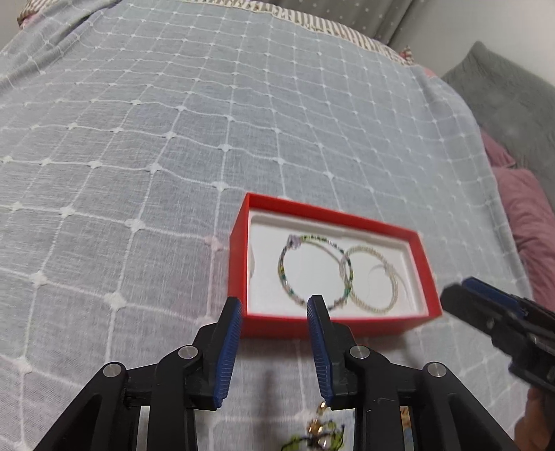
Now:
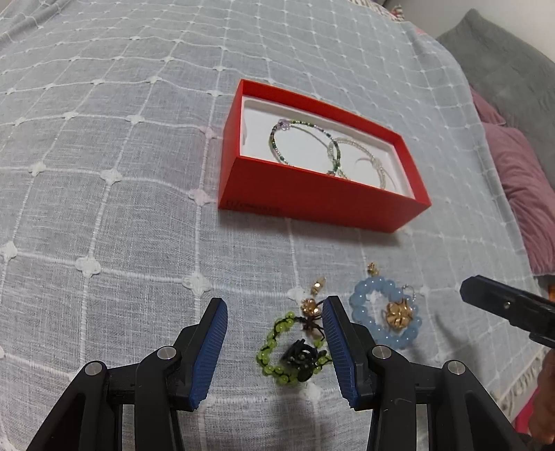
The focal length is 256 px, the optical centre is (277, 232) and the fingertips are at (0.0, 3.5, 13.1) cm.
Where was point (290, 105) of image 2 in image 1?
[301, 215]
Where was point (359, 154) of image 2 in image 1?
[373, 261]
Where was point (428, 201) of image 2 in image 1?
[439, 311]
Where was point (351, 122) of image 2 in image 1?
[365, 226]
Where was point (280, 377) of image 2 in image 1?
out of view
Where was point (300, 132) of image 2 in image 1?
[311, 246]
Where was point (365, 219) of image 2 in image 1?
[373, 332]
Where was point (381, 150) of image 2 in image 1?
[395, 249]
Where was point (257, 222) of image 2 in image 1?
[265, 348]
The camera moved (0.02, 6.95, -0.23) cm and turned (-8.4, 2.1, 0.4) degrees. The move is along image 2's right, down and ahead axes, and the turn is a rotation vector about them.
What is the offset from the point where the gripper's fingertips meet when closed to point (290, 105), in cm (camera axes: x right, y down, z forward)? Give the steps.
Same point in image 1: (301, 215)
Lens distortion: too large to triangulate
Estimated depth ≈ 20.9 cm
Right of the camera ≈ 1.2 cm
Down from the camera ≈ -11.4 cm
Offset = (right, down, depth) - fingertips = (1.2, -11.4, 20.9) - (0.0, 3.5, 13.1) = (1.2, -14.9, 7.8) cm
Would the fingertips close on that exact spot? no
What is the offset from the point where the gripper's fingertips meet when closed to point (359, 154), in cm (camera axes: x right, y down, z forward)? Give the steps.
Same point in image 1: (373, 261)
Lens distortion: too large to triangulate
Estimated depth ≈ 22.9 cm
Right of the camera ≈ 7.9 cm
Down from the camera ≈ -7.5 cm
Offset = (right, down, depth) - fingertips = (7.9, -7.5, 22.9) - (0.0, 3.5, 13.1) = (7.9, -11.0, 9.8) cm
Would the fingertips close on that exact spot? no
